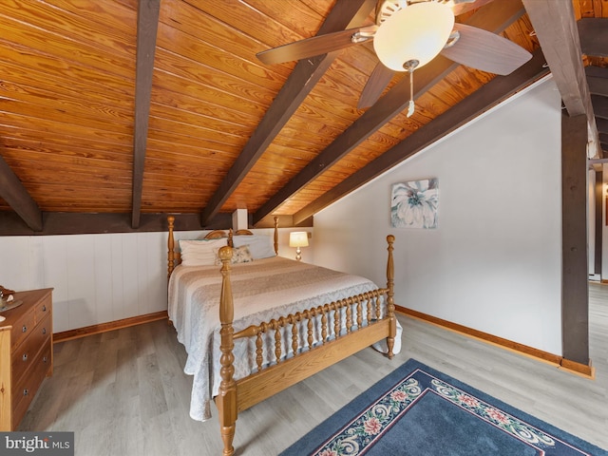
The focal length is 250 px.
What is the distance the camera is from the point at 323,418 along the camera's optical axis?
5.72ft

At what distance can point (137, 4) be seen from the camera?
1.29 metres

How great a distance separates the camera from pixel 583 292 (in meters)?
2.16

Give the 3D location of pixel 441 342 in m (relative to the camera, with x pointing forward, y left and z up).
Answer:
(2.76, -1.49, -1.25)

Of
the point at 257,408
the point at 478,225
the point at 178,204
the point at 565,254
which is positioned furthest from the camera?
the point at 178,204

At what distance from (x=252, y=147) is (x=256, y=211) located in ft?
6.30

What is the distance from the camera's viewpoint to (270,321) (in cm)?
173

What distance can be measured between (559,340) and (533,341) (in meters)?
0.19

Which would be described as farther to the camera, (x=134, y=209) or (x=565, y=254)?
(x=134, y=209)

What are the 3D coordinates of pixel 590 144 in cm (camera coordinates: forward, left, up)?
(281, -317, 92)

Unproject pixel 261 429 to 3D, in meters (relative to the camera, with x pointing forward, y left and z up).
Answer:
(1.66, 0.28, -1.32)

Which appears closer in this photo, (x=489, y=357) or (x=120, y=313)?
(x=489, y=357)

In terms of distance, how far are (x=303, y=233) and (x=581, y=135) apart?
3.48 meters

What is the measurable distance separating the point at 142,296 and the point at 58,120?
88.4 inches

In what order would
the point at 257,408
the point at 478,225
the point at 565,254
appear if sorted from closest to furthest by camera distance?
the point at 257,408, the point at 565,254, the point at 478,225

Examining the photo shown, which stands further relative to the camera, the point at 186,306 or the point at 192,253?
the point at 192,253

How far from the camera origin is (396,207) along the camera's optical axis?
359 cm

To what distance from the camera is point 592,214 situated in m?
4.88

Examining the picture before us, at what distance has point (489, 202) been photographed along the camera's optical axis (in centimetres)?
273

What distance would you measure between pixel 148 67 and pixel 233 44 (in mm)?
528

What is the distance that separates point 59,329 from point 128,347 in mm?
886

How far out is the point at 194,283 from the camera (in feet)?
7.80

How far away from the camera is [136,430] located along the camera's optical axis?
63.6 inches
